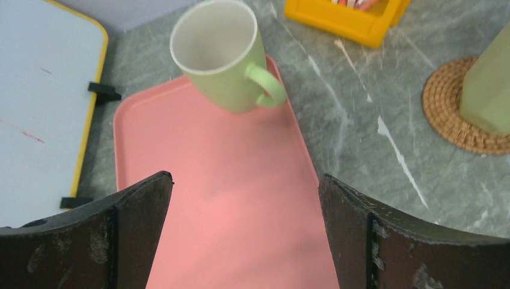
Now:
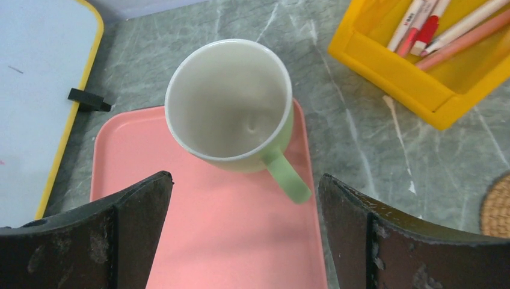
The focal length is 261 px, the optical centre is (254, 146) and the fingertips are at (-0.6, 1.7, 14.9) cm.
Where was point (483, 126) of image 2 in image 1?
[411, 45]
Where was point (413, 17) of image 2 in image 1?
out of view
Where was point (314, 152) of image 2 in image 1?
[290, 91]
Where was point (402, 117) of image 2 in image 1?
[351, 52]
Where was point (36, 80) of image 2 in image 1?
[62, 79]
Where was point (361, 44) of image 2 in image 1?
[306, 0]
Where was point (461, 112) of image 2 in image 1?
[384, 29]
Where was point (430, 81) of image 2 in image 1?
[359, 13]
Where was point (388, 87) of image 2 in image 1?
[332, 27]
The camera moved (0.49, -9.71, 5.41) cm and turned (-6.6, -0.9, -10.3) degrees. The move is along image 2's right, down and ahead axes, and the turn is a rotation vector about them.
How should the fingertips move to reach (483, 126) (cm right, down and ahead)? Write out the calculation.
Match in image 1: (411, 45)
Lens distortion: small
Without the rotation = (411, 45) rotated by (6.6, 0.9, 10.3) degrees = (444, 40)
Shift in y = 40 - 126 = -86 px
Pixels from centre = 40 - 146 = -106 px
Depth = (focal length * move down - pixels from centre * move ahead) / shift = (261 * (-9.71) - (-106) * 5.41) / (-86) = (-2534.31 - (-573.46)) / (-86) = -1960.85 / (-86) = 22.8 cm
Right of the camera ≈ 20.4 cm
Down from the camera ≈ -1.8 cm
Offset = (right, down, depth) - fingertips = (20.4, -1.8, 22.8) - (-0.6, 1.7, 14.9) = (21.0, -3.5, 7.9) cm
Is that point where the fingertips would close? no
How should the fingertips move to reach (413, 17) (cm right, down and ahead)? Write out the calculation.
Match in image 1: out of view, so can't triangulate
Depth ≈ 24.9 cm
Right of the camera ≈ 15.4 cm
Down from the camera ≈ -12.4 cm
Offset = (right, down, depth) - fingertips = (15.4, -12.4, 24.9) - (-0.6, 1.7, 14.9) = (16.0, -14.1, 10.0) cm
Is that point where the fingertips would close? no
